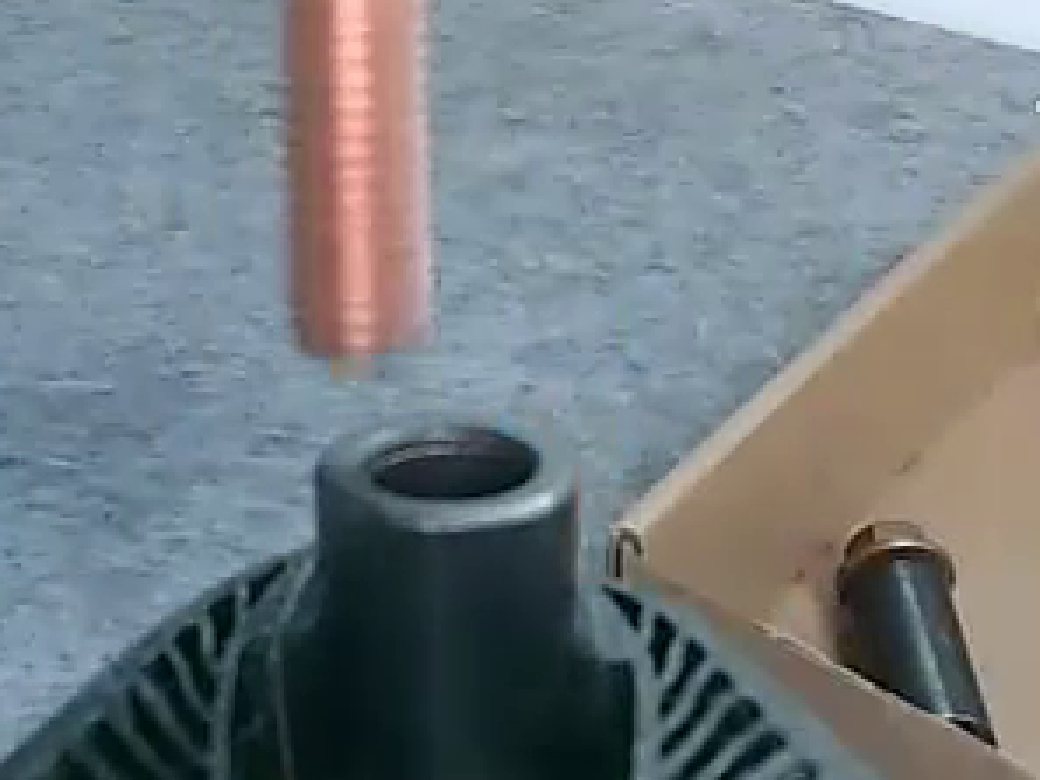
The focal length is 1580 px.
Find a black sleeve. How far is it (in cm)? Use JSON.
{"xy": [435, 683], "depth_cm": 10.8}
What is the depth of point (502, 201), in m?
0.407
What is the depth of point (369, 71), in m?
0.102
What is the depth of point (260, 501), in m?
0.315
